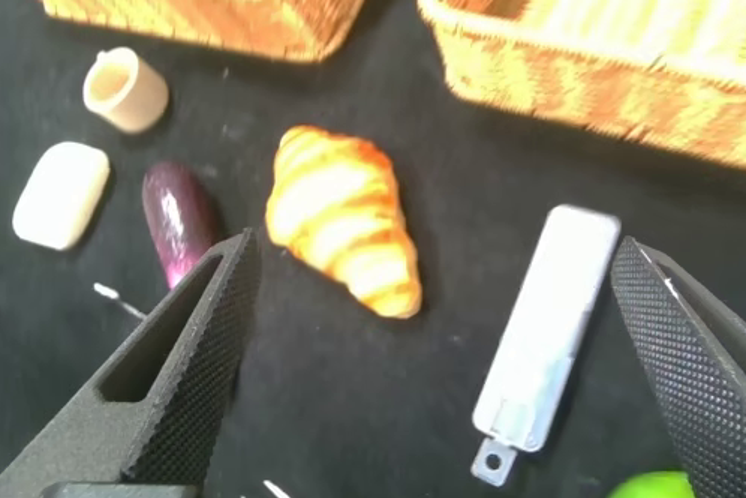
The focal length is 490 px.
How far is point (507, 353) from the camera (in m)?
0.25
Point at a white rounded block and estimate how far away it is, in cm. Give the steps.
Pixel: (71, 171)
Edge pixels: (37, 243), (85, 146)
Apparent size = sqrt((85 - 37)^2 + (243 - 146)^2) = 108 px
Physical size ≈ 8.8 cm
Distance = focal length * physical size / apparent size = 490 * 8.8 / 108 = 39.9 cm
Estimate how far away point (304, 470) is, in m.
0.28
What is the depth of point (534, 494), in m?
0.23
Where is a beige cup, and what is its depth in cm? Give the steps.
Pixel: (125, 87)
Edge pixels: (91, 67), (161, 113)
Apparent size = sqrt((161 - 91)^2 + (113 - 67)^2) = 84 px
Physical size ≈ 6.9 cm
Distance = focal length * physical size / apparent size = 490 * 6.9 / 84 = 40.2 cm
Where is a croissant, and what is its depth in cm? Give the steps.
Pixel: (334, 215)
Edge pixels: (319, 269), (390, 164)
Apparent size = sqrt((390 - 319)^2 + (269 - 164)^2) = 127 px
Physical size ≈ 7.6 cm
Distance = focal length * physical size / apparent size = 490 * 7.6 / 127 = 29.3 cm
